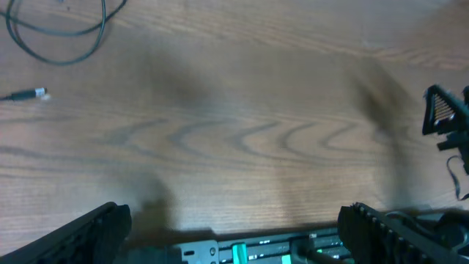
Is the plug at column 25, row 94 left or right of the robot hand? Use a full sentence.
For alignment with the plug at column 25, row 94, the direction of travel is left.

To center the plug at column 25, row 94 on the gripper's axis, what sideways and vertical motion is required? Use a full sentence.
The in-plane displacement from the gripper axis to the plug at column 25, row 94 amounts to 32.6 centimetres to the left and 3.5 centimetres down.

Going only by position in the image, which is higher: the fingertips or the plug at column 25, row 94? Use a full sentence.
The plug at column 25, row 94 is higher in the image.

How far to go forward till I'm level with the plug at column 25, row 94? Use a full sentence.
Depth-wise, along the approach, the plug at column 25, row 94 lies in front of the fingers by 28.1 centimetres.

